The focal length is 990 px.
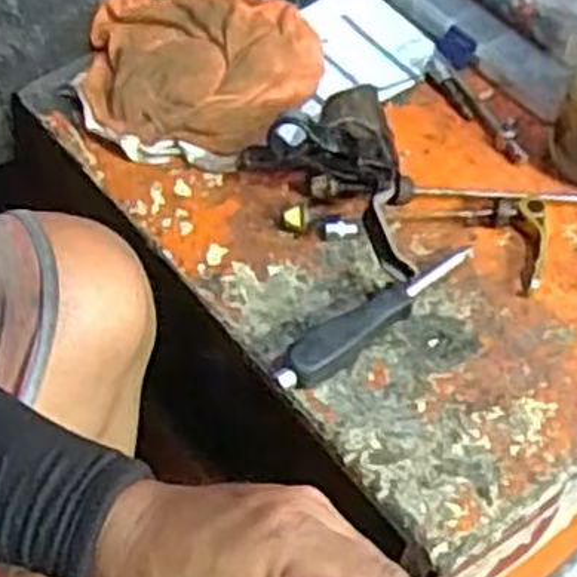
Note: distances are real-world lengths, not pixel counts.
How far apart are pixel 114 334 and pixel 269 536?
0.602ft

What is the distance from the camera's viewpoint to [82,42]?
2.353 ft

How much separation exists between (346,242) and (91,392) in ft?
0.62

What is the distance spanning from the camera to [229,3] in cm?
71.5

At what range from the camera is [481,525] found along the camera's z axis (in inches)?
19.89

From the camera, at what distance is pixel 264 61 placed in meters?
0.70

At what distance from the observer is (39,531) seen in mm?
402

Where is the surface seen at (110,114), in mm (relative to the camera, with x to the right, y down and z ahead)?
(-122, -119, 683)

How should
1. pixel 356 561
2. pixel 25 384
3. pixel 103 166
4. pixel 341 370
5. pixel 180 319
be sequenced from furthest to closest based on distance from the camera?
pixel 180 319
pixel 103 166
pixel 341 370
pixel 25 384
pixel 356 561

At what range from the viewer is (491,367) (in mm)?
566

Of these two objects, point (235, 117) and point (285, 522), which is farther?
point (235, 117)

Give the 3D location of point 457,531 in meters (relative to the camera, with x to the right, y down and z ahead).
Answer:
(0.086, 0.124, 0.504)

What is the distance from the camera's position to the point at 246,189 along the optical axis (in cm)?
64.5

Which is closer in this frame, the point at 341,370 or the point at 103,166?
the point at 341,370

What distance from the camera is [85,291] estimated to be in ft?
1.65

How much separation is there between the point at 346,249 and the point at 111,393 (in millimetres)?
171

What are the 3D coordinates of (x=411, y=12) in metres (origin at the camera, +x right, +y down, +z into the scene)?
(0.087, -0.197, 0.738)

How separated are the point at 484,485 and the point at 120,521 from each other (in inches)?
8.33

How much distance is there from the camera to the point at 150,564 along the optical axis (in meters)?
0.38

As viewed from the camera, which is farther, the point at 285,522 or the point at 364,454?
the point at 364,454

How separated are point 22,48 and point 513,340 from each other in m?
0.39

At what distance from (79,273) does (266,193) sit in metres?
0.17

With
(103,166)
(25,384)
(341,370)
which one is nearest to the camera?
(25,384)
